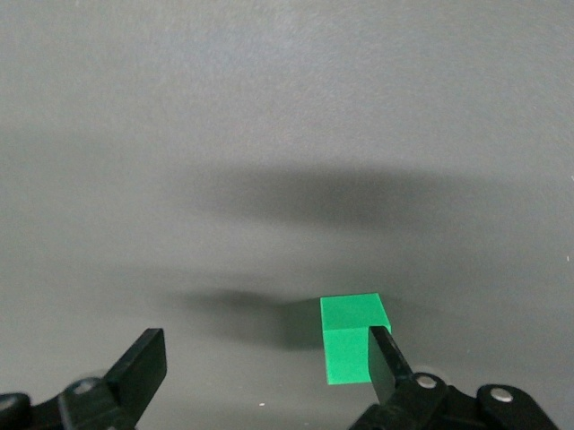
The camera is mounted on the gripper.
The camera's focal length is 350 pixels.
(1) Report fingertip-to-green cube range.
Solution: The gap between the jaw tips and the green cube is about 0.051 m.
